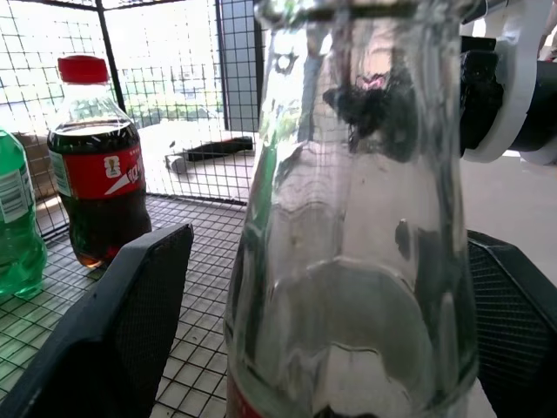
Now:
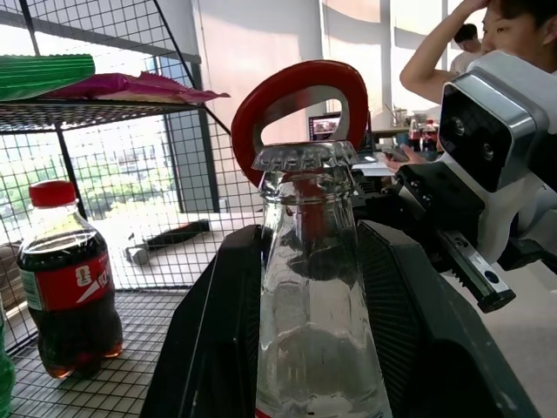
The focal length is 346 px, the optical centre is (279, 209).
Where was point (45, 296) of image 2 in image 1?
[74, 182]
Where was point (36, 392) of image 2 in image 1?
[66, 276]
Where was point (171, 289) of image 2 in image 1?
[206, 200]
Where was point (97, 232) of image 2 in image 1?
[130, 123]
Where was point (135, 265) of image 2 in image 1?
[172, 172]
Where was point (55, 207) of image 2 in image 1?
[85, 85]
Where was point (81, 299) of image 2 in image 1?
[109, 191]
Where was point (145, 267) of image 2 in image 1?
[182, 176]
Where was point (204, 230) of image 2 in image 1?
[246, 148]
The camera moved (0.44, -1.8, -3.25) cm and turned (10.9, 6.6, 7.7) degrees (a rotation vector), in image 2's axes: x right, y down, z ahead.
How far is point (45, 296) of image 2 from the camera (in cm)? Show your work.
Match in image 1: (74, 182)
Lens distortion: small
Without the rotation = (74, 182) rotated by (-10.9, -6.6, -7.7) degrees = (16, 282)
Shift in x = 16 - 45 = -29 px
Pixels from centre = 16 - 279 = -263 px
Depth = (focal length × move right - pixels from centre × move ahead) / shift = (346 × 0.44 - (-263) × (-3.25)) / (-29) = (152.24 - 854.75) / (-29) = -702.51 / (-29) = 24.2 cm
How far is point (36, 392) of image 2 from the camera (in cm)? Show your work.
Match in image 1: (66, 276)
Lens distortion: too large to triangulate
Depth by eye ≈ 26.3 cm
